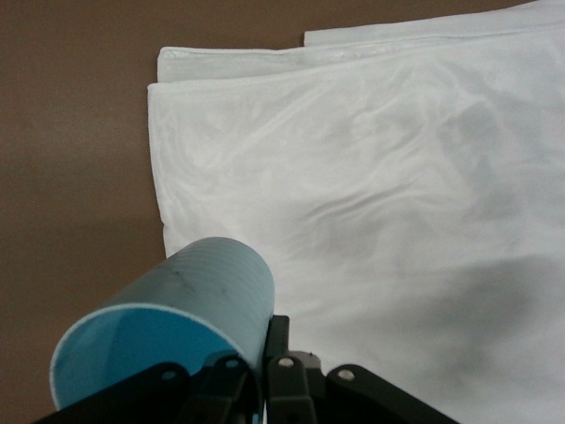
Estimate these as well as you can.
I need the depth offset of the cloth near column 409, row 192 relative to the blue cup near column 175, row 333, please. [millimetres] Format: JSON
Answer: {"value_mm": 134}
In this picture, how far from the camera is pixel column 367, row 98 (millimetres)? Format: JSON
Answer: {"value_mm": 301}
What's the z-distance of pixel column 380, row 20 from the camera (millimetres)? Format: JSON
Answer: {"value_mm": 294}
Distance of pixel column 73, row 65 from the lens (millimetres)? Format: JSON
Answer: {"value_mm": 296}
